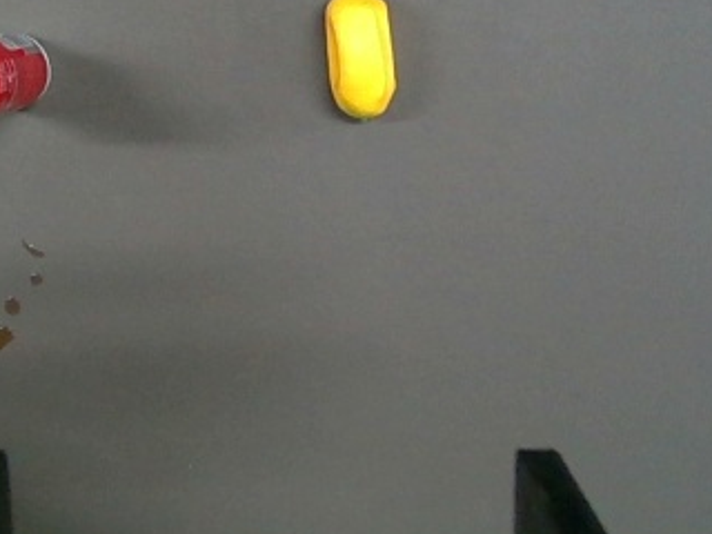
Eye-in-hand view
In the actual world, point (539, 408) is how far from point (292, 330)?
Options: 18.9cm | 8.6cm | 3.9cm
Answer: 18.9cm
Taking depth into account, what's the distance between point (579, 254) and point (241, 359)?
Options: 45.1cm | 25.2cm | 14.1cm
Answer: 25.2cm
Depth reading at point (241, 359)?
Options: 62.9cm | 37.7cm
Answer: 62.9cm
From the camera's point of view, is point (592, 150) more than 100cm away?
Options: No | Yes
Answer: No
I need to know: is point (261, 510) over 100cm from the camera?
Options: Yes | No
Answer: No
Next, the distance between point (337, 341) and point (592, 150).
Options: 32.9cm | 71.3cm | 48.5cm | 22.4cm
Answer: 22.4cm
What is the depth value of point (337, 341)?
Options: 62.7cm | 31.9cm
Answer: 62.7cm
